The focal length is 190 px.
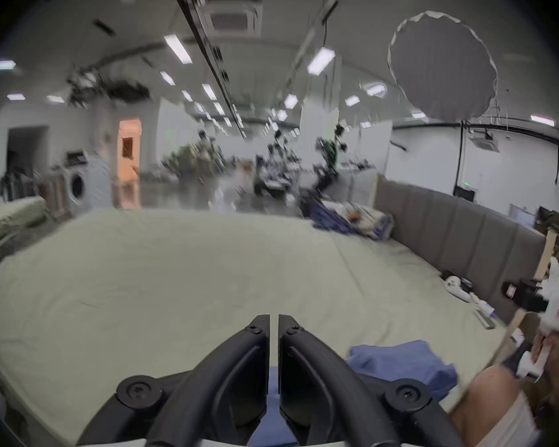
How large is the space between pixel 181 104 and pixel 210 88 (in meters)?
1.267

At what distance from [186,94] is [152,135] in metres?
2.036

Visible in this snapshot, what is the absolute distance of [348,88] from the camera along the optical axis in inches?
232.28

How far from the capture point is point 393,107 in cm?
619.3

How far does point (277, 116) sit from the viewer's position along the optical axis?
6.697 m

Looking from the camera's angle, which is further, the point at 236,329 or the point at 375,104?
the point at 375,104

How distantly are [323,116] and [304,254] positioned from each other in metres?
6.313

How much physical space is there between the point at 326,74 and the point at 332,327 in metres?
7.389

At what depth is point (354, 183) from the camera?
3439 mm

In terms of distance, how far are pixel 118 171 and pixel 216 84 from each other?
4.798 metres

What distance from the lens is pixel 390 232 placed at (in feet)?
3.408

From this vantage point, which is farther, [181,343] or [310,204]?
[310,204]

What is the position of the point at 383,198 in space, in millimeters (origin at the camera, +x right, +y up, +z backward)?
(689, 176, -1127)

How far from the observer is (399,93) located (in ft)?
18.196

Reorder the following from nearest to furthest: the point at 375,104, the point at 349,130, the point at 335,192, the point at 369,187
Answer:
the point at 369,187 → the point at 349,130 → the point at 335,192 → the point at 375,104

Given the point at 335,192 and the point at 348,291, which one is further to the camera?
the point at 335,192

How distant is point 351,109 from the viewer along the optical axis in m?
6.614

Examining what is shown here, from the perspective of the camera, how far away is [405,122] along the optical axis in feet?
20.796

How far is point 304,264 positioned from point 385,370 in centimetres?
41.9

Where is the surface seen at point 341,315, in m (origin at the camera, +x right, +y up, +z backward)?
(0.148, -0.214, -0.391)

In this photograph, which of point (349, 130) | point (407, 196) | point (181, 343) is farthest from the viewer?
point (349, 130)

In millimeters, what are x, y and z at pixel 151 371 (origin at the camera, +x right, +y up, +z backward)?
(-201, -227, -184)

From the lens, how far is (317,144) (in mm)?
5840
